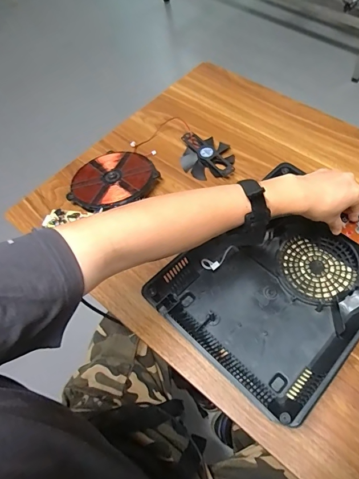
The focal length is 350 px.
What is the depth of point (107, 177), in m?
0.667
